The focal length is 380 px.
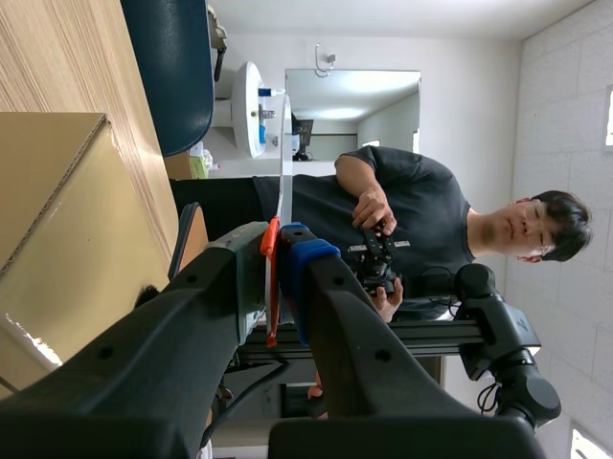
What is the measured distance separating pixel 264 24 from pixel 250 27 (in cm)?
9.7

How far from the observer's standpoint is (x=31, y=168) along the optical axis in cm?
13.0

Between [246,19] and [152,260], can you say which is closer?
[152,260]

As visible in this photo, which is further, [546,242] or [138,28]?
[546,242]

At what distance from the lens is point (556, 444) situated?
2196mm

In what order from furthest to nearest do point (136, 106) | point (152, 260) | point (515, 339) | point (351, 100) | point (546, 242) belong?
point (351, 100)
point (546, 242)
point (515, 339)
point (136, 106)
point (152, 260)

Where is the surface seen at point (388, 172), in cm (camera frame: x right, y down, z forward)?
(21.0, -15.1, 103.7)

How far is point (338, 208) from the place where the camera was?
3.155ft

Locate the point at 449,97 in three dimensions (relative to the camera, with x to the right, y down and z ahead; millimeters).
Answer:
(909, -863, 2469)

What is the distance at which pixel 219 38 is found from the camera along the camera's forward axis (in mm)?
2092

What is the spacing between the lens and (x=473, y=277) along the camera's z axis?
3.153 ft

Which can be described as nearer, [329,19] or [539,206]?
[539,206]

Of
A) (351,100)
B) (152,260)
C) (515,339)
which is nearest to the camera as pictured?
(152,260)

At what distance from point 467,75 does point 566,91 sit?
23.68 inches

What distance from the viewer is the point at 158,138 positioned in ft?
1.75

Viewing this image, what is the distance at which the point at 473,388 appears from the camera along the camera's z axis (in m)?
2.67

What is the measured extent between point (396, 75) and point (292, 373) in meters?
2.13

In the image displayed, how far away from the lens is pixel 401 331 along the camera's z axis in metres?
0.85

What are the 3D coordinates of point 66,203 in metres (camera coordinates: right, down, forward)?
(-0.085, -0.008, 0.127)

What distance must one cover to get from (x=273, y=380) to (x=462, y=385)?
2.31 m

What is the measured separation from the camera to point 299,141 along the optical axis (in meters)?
2.66

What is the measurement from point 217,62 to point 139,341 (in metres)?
2.44

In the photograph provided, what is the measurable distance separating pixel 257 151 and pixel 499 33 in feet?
5.53
